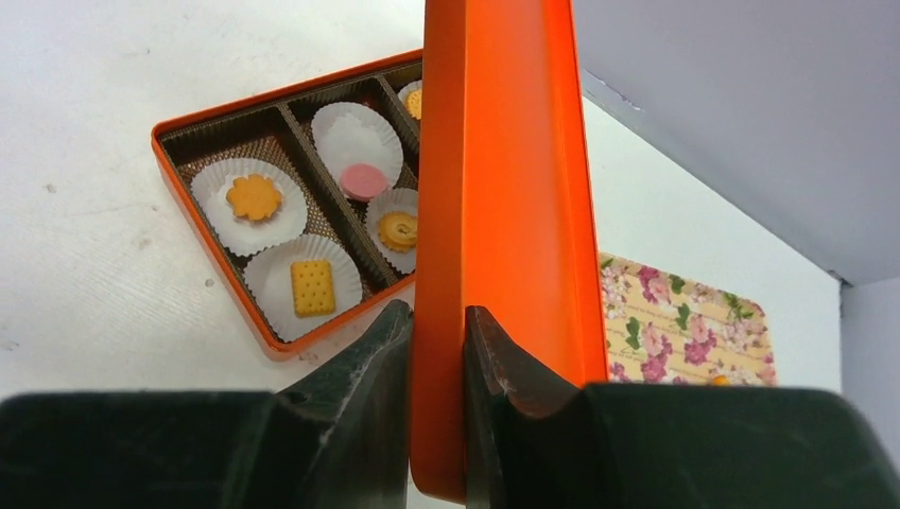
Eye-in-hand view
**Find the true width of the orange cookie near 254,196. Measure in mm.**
41

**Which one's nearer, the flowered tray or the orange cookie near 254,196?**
orange cookie

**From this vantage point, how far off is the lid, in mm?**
231

